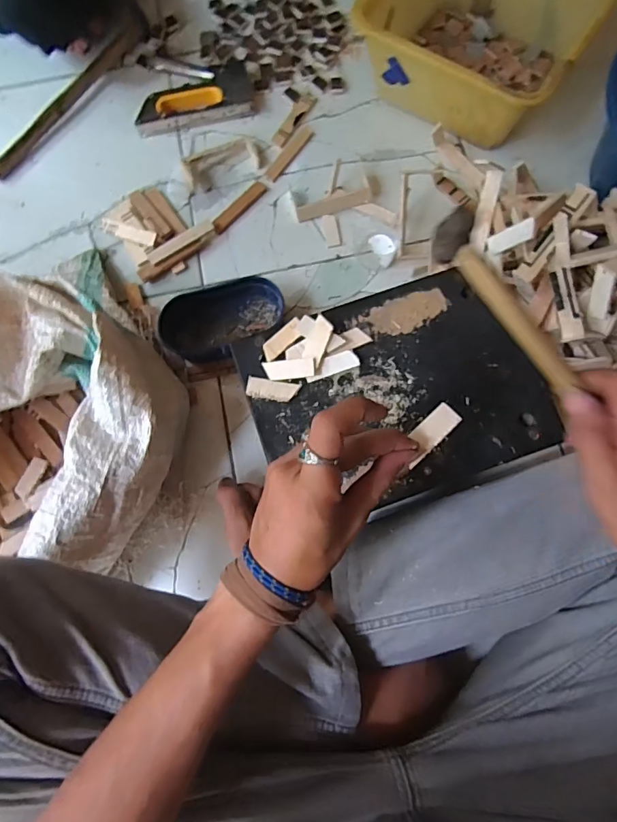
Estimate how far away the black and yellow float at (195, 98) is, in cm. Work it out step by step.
Edges: (135, 120), (255, 95)
True size ~ 18.1 cm
Apparent size = sqrt((255 - 135)**2 + (120 - 95)**2) = 123 px
Focal length ~ 460 px
Depth = focal length * true size / apparent size = 460 * 18.1 / 123 = 67.7 cm
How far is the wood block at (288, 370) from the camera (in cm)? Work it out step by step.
Edges: (264, 371), (314, 367)
True size ~ 5.0 cm
Apparent size = sqrt((314 - 264)**2 + (371 - 367)**2) = 50 px
Depth = focal length * true size / apparent size = 460 * 5.0 / 50 = 46.0 cm
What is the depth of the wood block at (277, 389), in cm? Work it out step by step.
Edges: (246, 386), (297, 393)
True size ~ 5.2 cm
Apparent size = sqrt((297 - 246)**2 + (393 - 386)**2) = 51 px
Depth = focal length * true size / apparent size = 460 * 5.2 / 51 = 46.9 cm
